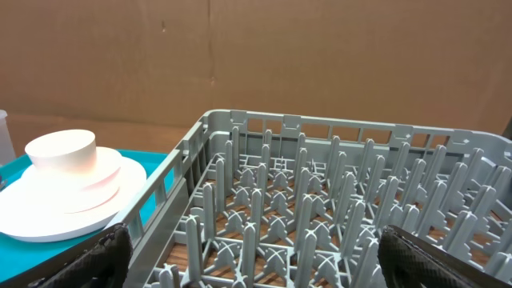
fingertip distance (the dish rack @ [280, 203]) - 28 cm
fingertips to the teal tray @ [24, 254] - left 26 cm, down 16 cm, forward 14 cm
